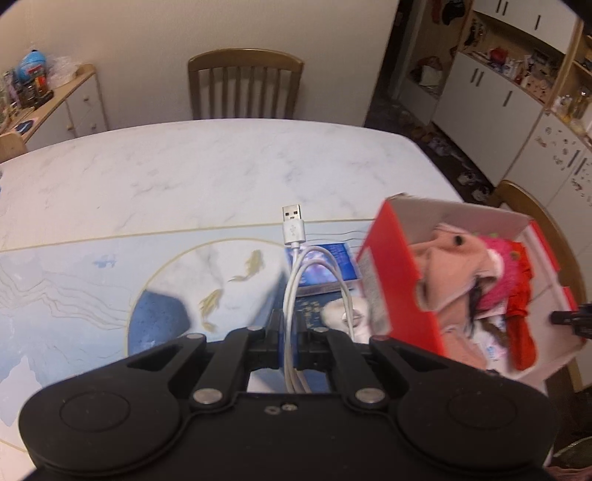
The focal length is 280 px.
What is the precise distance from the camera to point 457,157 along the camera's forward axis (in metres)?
1.921

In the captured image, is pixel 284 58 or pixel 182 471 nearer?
pixel 182 471

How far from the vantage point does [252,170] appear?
1.305 ft

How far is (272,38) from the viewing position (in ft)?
2.659

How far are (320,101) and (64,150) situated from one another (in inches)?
40.03

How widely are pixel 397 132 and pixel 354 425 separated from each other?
2.490 metres

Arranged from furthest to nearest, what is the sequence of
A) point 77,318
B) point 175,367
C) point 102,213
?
point 102,213, point 77,318, point 175,367

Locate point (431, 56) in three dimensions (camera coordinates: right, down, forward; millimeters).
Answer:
(1355, -1910, 1924)

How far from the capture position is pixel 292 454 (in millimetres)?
42

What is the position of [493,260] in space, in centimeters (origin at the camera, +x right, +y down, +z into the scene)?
(22.5, 0.8, 25.0)

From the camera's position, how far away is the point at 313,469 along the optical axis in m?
0.038

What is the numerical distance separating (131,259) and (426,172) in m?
0.508

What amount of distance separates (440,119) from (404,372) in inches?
100.26

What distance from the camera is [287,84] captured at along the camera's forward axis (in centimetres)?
92.2

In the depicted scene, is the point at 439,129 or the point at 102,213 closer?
the point at 102,213

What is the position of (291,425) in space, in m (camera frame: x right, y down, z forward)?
(0.000, 0.036, 0.050)

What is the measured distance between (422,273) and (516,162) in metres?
1.821

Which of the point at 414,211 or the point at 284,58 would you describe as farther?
the point at 284,58

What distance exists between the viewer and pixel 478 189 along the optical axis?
1.686 metres

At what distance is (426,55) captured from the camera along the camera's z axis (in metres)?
1.939

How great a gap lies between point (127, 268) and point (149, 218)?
0.077m

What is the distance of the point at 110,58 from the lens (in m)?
0.682

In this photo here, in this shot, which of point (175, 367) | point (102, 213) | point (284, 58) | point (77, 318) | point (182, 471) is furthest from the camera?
point (284, 58)
